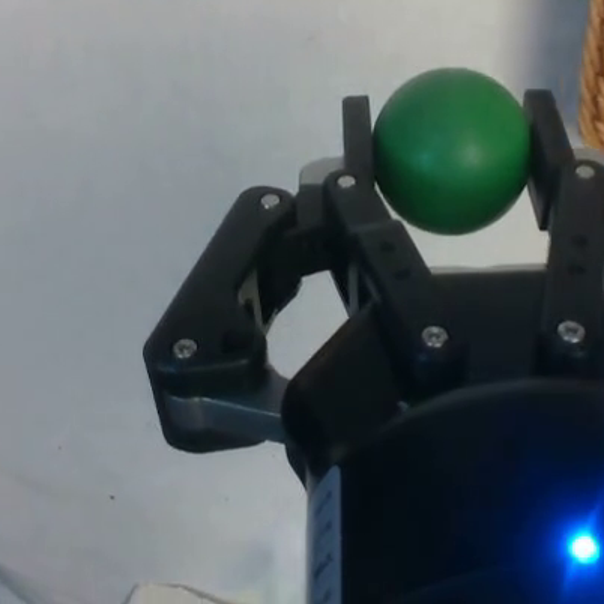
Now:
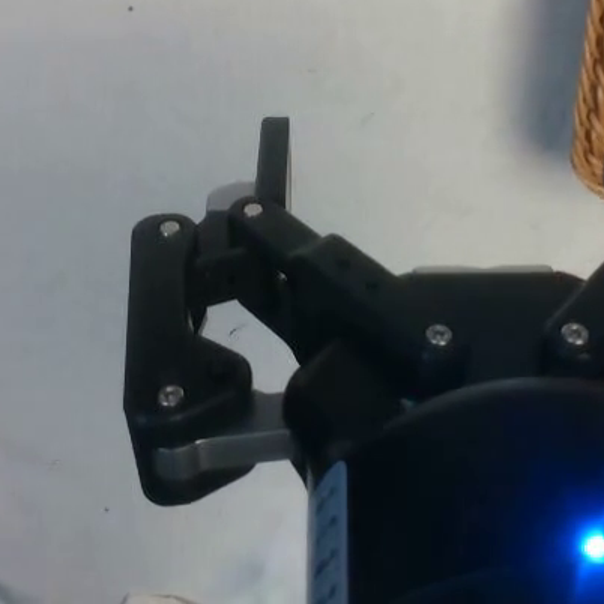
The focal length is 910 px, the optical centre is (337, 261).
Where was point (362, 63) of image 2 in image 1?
[364, 31]
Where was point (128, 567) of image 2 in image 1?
[137, 554]
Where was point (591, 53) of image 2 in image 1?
[597, 13]
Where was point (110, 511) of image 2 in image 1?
[117, 498]
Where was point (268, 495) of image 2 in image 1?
[276, 482]
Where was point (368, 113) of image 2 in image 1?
[371, 84]
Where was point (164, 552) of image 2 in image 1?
[173, 539]
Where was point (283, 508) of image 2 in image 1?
[292, 495]
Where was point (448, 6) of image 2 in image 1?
out of view
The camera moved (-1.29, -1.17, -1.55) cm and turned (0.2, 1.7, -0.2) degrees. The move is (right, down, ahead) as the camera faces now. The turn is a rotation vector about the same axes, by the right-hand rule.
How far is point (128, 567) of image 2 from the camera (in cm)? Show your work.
Match in image 1: (137, 554)
Lens distortion: small
Without the rotation = (137, 554) rotated by (-0.2, -1.7, 0.2) degrees = (107, 559)
Shift in x = 107 - 128 = -21 px
Pixels from centre = 107 - 337 = -230 px
Depth = (focal length × move right - pixels from centre × move ahead) / shift = (910 × (-1.29) - (-230) × (-1.55)) / (-21) = (-1173.9 - 356.5) / (-21) = -1530.4 / (-21) = 72.9 cm
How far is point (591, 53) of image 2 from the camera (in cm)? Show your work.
Match in image 1: (597, 13)
Lens distortion: small
Without the rotation = (597, 13) rotated by (-0.2, -1.7, 0.2) degrees = (569, 19)
Shift in y = 19 - 53 = -34 px
Pixels from centre = 19 - 261 = -242 px
Depth = (focal length × move down - pixels from centre × move ahead) / shift = (910 × (-1.17) - (-242) × (-1.55)) / (-34) = (-1064.7 - 375.1) / (-34) = -1439.8 / (-34) = 42.3 cm
